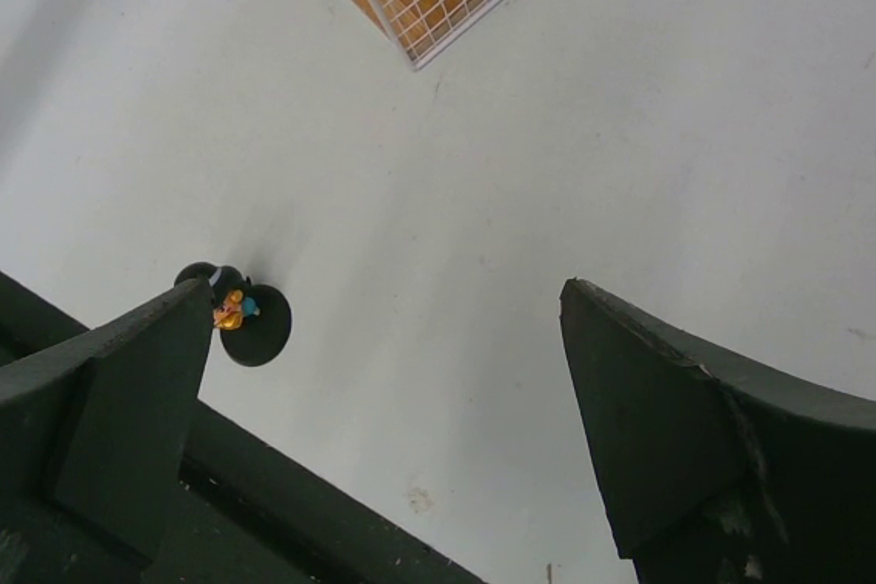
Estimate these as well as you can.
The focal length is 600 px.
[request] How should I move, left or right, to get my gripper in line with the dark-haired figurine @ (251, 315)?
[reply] left
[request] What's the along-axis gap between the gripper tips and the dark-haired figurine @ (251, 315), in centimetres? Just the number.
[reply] 9
